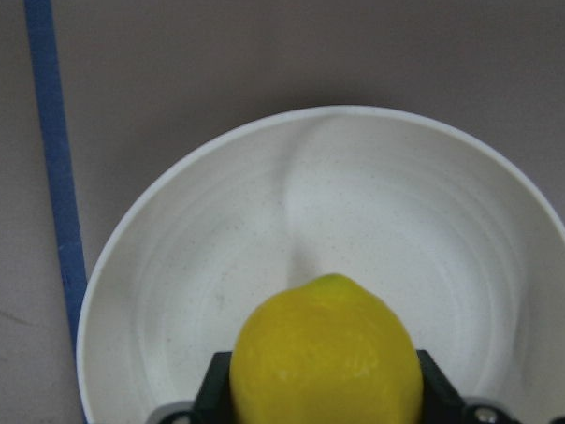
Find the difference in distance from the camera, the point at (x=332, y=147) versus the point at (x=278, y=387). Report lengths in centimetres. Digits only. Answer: 3.9
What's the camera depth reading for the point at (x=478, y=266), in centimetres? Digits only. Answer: 18.2
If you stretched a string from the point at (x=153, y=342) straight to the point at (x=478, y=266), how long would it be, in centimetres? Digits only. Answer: 14.0
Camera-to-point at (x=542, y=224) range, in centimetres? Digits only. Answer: 16.2
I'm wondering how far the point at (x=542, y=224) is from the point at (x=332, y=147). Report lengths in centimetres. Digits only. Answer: 8.4
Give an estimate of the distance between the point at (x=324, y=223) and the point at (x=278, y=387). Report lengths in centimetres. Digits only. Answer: 7.2
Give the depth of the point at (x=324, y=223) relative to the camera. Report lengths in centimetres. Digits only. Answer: 17.9
